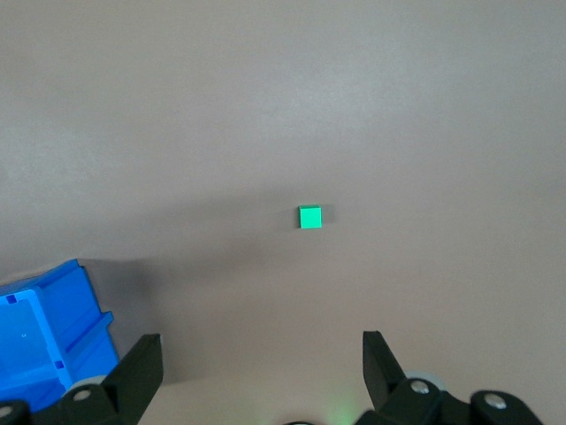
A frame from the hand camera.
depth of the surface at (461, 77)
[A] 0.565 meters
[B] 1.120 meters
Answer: A
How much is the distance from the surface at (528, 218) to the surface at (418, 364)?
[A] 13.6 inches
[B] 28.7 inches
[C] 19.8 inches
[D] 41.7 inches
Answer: A
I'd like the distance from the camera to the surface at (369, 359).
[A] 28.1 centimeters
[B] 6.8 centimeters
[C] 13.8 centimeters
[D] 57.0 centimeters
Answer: C
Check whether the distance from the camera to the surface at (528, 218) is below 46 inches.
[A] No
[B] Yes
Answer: B
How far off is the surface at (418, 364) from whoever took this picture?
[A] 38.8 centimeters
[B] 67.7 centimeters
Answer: B
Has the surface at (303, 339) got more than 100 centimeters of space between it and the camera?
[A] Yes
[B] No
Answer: B
